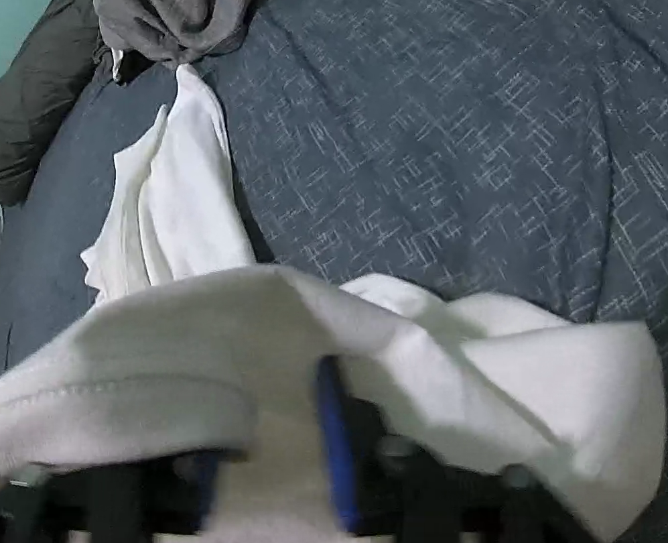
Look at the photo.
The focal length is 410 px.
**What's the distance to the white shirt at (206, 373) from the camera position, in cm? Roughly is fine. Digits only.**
10

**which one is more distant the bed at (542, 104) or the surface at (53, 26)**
surface at (53, 26)

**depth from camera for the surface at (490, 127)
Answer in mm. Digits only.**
173

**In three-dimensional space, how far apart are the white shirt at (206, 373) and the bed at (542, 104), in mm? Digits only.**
174

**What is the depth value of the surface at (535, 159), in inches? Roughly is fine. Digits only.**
6

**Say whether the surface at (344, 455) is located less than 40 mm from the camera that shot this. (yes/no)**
No

